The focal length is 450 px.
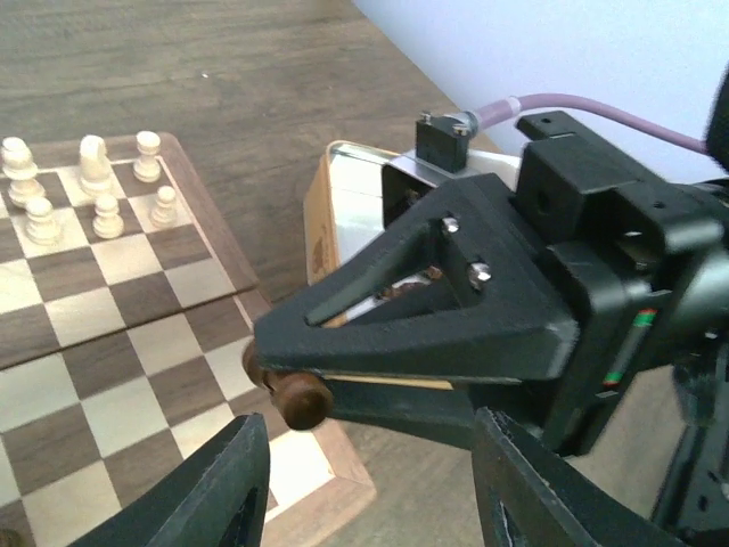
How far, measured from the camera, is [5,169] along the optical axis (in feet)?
0.77

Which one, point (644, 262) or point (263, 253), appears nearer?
point (644, 262)

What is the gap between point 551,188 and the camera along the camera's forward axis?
4.38 inches

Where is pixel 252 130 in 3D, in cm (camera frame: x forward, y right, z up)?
(40.4, -10.6, 13.3)

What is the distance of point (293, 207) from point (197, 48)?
8.31 inches

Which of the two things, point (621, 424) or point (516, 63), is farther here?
point (516, 63)

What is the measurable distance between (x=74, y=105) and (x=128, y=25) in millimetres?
130

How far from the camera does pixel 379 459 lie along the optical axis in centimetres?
28.3

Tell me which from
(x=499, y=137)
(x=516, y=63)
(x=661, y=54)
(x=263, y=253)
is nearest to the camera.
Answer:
(x=263, y=253)

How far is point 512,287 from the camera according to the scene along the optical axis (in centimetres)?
10.8

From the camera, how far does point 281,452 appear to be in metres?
0.24

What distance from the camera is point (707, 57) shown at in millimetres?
444

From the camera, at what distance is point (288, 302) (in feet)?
0.43

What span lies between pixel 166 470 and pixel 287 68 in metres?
0.42

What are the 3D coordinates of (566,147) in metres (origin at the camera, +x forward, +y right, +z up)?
(0.115, 0.051, 0.034)

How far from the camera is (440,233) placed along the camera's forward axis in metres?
0.14

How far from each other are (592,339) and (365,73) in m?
0.51

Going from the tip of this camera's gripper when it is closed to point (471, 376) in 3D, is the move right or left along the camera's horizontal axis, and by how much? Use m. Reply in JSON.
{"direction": "right", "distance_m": 0.025}

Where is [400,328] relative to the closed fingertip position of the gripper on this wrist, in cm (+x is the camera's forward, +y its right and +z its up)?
(1.8, 0.7, 2.2)

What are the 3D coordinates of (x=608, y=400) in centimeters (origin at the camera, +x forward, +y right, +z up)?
(12.5, 6.8, -3.5)

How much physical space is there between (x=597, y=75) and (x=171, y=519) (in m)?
0.60

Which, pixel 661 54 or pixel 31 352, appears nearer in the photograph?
pixel 31 352

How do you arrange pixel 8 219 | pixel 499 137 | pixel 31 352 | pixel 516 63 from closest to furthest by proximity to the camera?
pixel 31 352 < pixel 8 219 < pixel 516 63 < pixel 499 137

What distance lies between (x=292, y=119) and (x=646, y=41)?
1.265 feet

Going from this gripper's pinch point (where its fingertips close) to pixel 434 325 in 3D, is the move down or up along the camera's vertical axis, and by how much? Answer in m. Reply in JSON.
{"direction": "up", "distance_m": 0.023}

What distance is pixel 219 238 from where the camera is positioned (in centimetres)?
29.4

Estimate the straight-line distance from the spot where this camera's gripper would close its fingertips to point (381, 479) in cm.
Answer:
20.3
